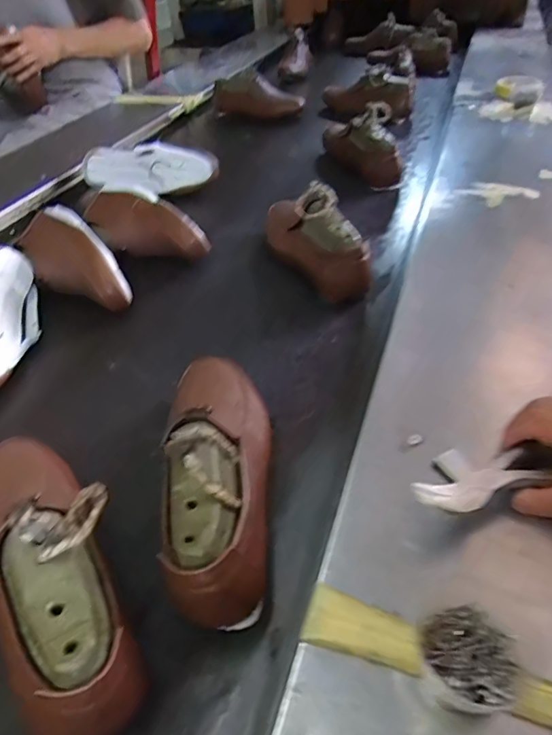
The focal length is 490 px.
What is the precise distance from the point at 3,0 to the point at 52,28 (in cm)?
13.4

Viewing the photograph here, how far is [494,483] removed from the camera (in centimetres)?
33.3

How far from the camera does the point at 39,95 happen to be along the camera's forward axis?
1.295 metres

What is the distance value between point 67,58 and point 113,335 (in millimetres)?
1090

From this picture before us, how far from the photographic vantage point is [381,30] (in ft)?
5.782

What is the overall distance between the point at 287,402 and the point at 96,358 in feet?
0.807

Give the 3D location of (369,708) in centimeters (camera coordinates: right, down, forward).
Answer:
(5.2, 19.1, 27.1)

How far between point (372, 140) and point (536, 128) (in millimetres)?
505

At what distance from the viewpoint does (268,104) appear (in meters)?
1.280

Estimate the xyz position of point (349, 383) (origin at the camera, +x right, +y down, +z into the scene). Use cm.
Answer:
(8.2, 1.8, 53.8)

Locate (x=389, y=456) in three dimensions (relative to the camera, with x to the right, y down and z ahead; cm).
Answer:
(9.4, 7.4, 40.3)

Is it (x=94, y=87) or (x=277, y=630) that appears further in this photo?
(x=94, y=87)

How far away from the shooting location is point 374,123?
89.7 centimetres

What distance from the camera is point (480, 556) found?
33.4cm

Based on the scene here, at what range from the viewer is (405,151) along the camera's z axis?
101.9cm

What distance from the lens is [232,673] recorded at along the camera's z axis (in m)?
0.326

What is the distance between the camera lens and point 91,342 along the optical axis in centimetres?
59.7

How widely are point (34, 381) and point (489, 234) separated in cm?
64.8

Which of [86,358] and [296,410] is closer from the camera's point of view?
[296,410]

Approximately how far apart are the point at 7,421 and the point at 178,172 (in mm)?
549

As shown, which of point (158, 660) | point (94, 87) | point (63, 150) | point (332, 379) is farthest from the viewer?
point (94, 87)

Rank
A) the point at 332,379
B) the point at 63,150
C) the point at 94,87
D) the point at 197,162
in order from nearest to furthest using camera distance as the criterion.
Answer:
the point at 332,379 → the point at 197,162 → the point at 63,150 → the point at 94,87

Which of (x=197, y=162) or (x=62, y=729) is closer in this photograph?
(x=62, y=729)
